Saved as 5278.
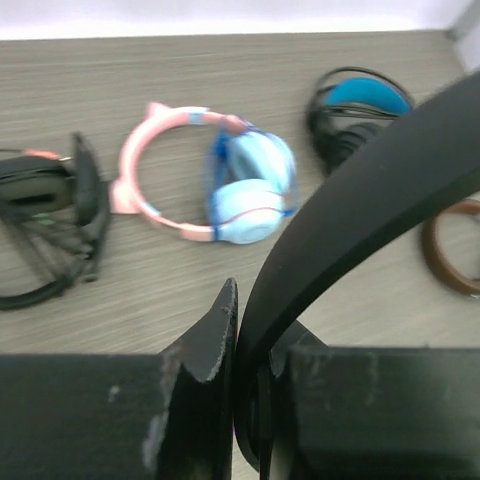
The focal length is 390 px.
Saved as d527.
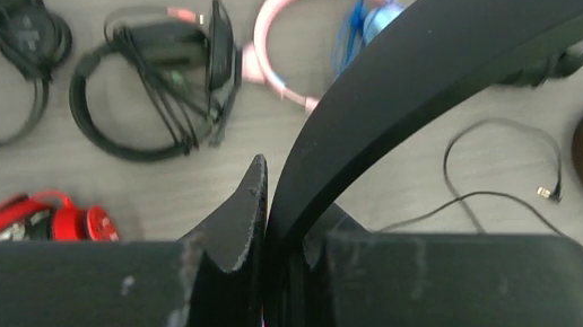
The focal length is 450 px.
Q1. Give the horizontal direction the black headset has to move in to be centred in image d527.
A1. right

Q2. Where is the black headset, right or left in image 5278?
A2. left

